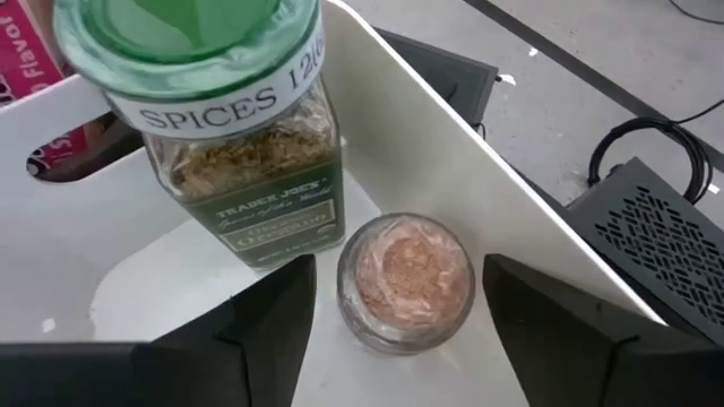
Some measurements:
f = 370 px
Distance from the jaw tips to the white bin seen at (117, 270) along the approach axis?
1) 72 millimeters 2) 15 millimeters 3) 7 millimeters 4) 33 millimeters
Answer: 4
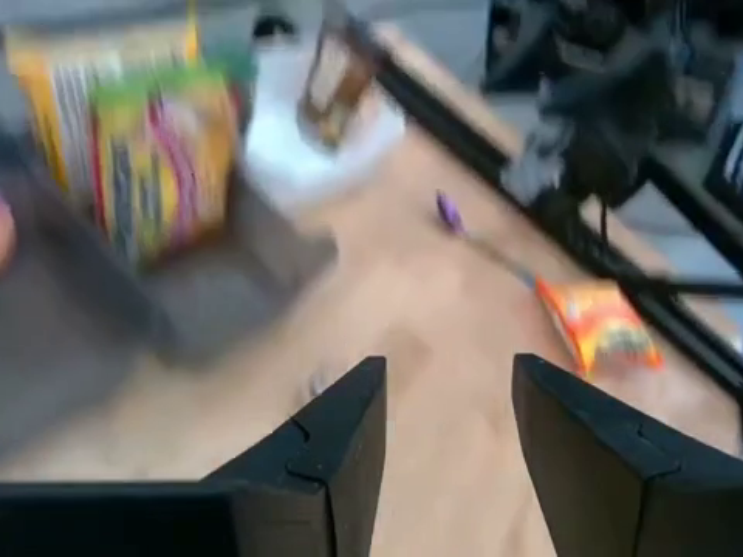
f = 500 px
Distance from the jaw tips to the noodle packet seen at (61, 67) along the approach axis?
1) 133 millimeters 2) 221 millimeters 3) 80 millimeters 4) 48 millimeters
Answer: 2
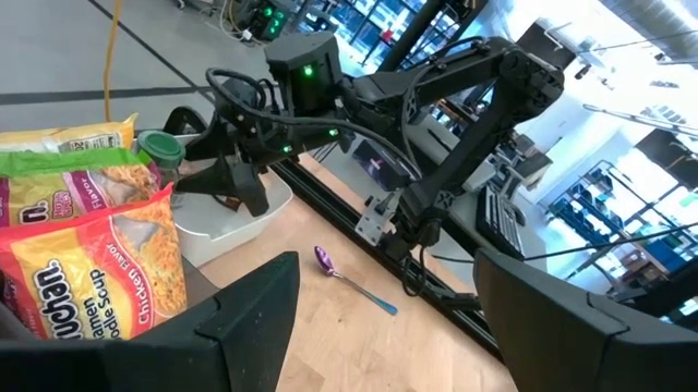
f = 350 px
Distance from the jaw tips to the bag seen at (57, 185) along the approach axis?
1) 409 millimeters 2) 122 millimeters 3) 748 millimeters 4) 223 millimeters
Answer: 2
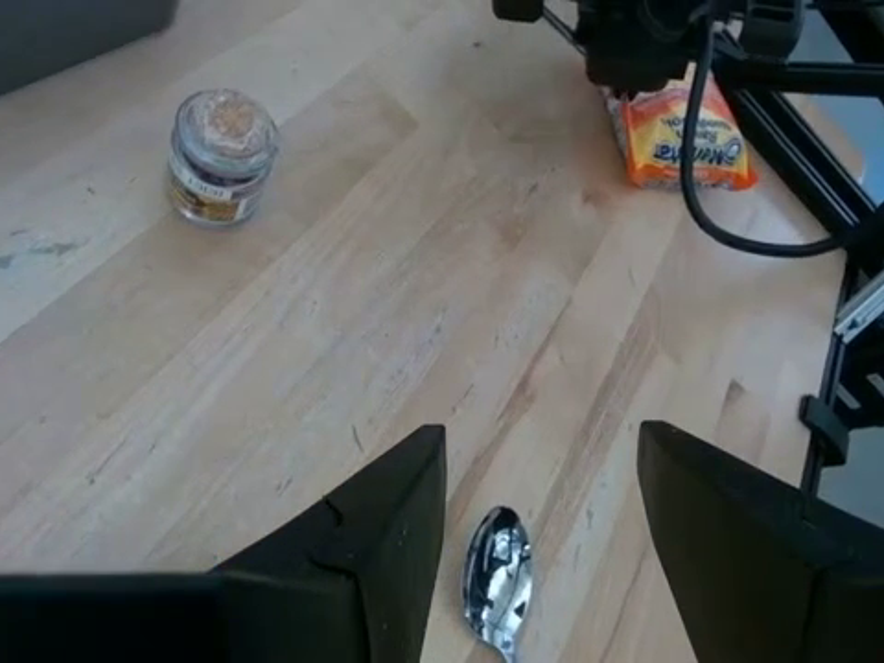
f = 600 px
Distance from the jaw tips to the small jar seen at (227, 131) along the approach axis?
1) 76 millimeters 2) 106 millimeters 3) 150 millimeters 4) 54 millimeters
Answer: 3
